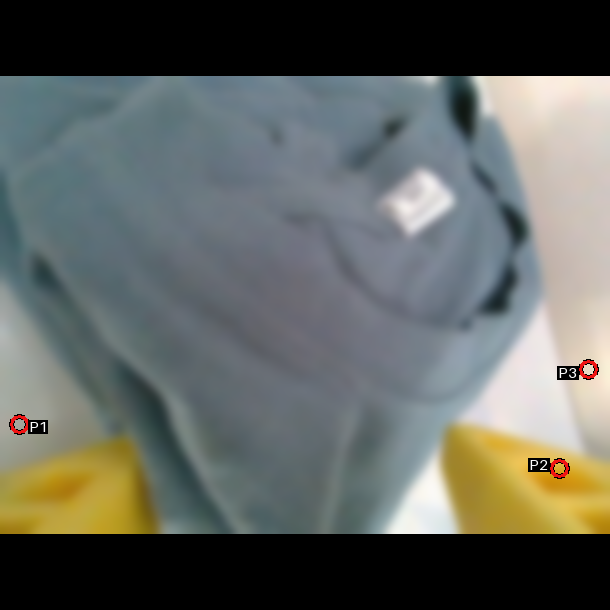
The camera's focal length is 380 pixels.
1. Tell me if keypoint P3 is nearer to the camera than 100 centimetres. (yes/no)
Yes.
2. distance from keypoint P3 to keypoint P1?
It comes to 50.2 centimetres.
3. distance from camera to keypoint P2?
Approximately 7.1 centimetres.
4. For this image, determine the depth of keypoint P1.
That's 8.9 centimetres.
